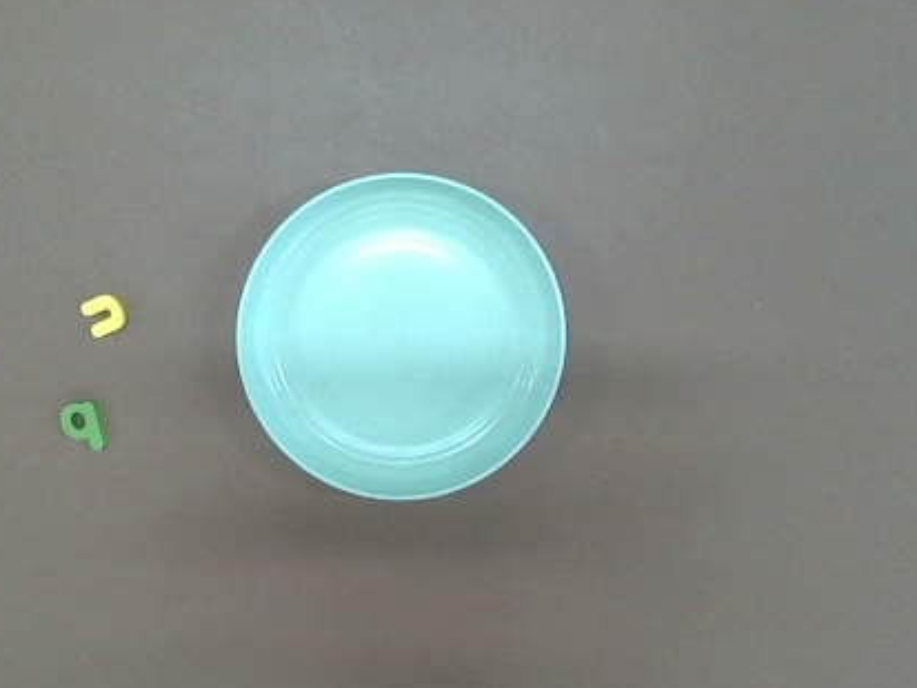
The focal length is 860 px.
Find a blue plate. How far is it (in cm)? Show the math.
Location: (400, 325)
Edge pixels: (238, 336), (565, 336)
Size in the image = 565 - 238 = 327 px
Real size ~ 19.7 cm
Distance from the camera = focal length * real size / size in the image = 860 * 19.7 / 327 = 51.8 cm
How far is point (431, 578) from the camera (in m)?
0.58
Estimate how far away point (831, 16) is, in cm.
48.6
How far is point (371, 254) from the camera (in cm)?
52.5
